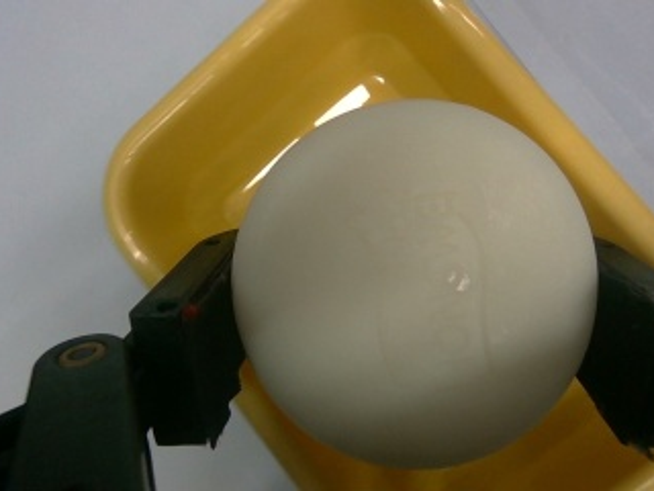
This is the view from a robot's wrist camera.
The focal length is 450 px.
(1) Is the yellow tray near (184, 134) more distant from the camera than 20 cm?
(A) No
(B) Yes
Solution: A
(2) Is the spot at pixel (41, 277) more distant from the camera than 36 cm?
(A) No
(B) Yes
Solution: A
(3) Is the spot at pixel (599, 84) more distant from the camera than 6 cm?
(A) No
(B) Yes
Solution: B
(4) Is the spot at pixel (238, 264) more distant from the camera than 3.2 cm?
(A) Yes
(B) No
Solution: A
(5) Is the white ball near (413, 281) more distant from the camera than 10 cm?
(A) Yes
(B) No
Solution: B
(6) Is the spot at pixel (250, 166) more distant from the camera than 30 cm?
(A) No
(B) Yes
Solution: A
(7) I want to know how far the spot at pixel (438, 447) is from the camera.
(A) 10.1 cm
(B) 6.6 cm
Solution: B
(8) Given 9 cm, is the spot at pixel (172, 158) nearer the camera than that?
(A) Yes
(B) No
Solution: B
